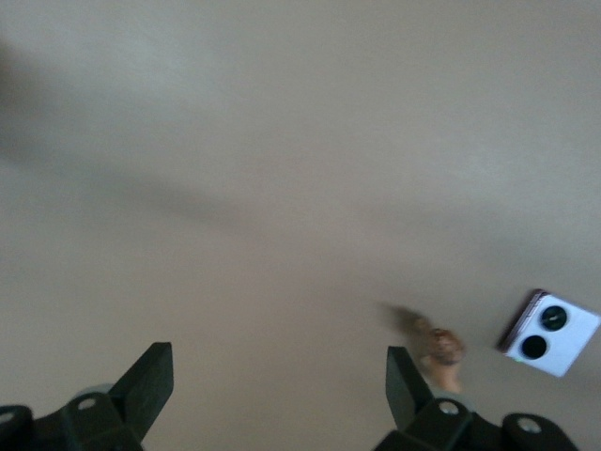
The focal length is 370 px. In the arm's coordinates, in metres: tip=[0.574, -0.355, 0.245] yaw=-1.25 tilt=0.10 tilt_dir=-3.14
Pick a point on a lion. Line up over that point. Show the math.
Lion: pixel (437, 346)
Going straight down, the gripper lands at: (301, 244)
Offset right in the image ≈ 0.142 m
Offset up in the image ≈ -0.100 m
Image right, in the arm's axes = (cos(yaw), sin(yaw)) = (cos(-1.25), sin(-1.25)) = (0.315, -0.949)
Image up, in the arm's axes = (-sin(yaw), cos(yaw)) = (0.949, 0.315)
Move = offset right × image right + offset up × image up = 0.142 × (0.315, -0.949) + (-0.100) × (0.949, 0.315) = (-0.050, -0.166) m
Target = tip + move = (0.574, -0.355) + (-0.050, -0.166) = (0.524, -0.521) m
Distance to move = √((-0.050)² + (-0.166)²) = 0.173 m
Lined up to begin with (within 0.02 m)? 0.173 ≥ 0.02, so no
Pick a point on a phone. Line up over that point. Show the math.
Phone: pixel (552, 331)
Going straight down, the gripper lands at: (301, 244)
Offset right in the image ≈ 0.281 m
Offset up in the image ≈ -0.100 m
Image right, in the arm's axes = (cos(yaw), sin(yaw)) = (cos(-1.25), sin(-1.25)) = (0.315, -0.949)
Image up, in the arm's axes = (-sin(yaw), cos(yaw)) = (0.949, 0.315)
Move = offset right × image right + offset up × image up = 0.281 × (0.315, -0.949) + (-0.100) × (0.949, 0.315) = (-0.006, -0.298) m
Target = tip + move = (0.574, -0.355) + (-0.006, -0.298) = (0.568, -0.653) m
Distance to move = √((-0.006)² + (-0.298)²) = 0.298 m
Lined up to begin with (within 0.02 m)? 0.298 ≥ 0.02, so no
